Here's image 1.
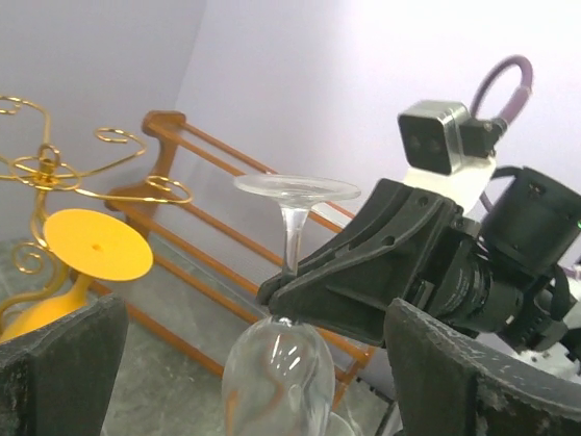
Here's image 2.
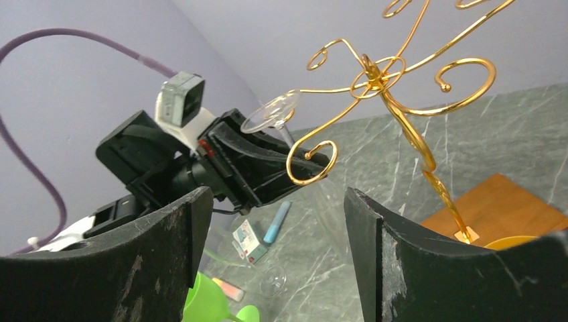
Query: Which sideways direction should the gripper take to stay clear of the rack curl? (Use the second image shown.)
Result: left
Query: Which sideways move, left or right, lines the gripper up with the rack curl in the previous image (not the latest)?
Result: left
